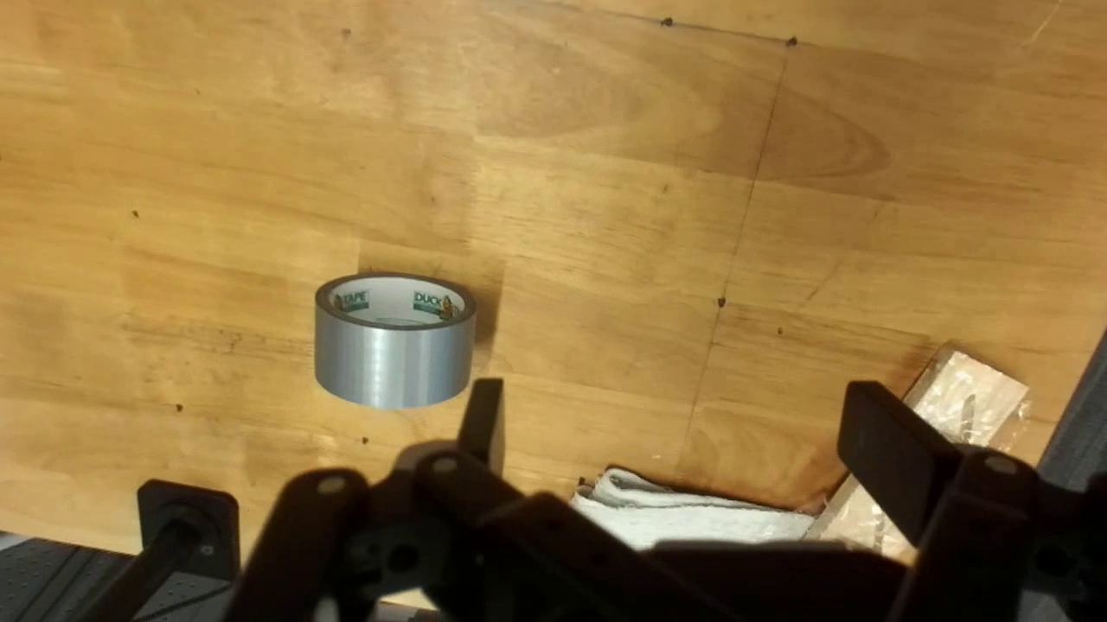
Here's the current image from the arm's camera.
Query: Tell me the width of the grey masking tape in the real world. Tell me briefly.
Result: 8.6 centimeters, roughly.
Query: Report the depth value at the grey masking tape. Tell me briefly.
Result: 33.8 centimeters, roughly.
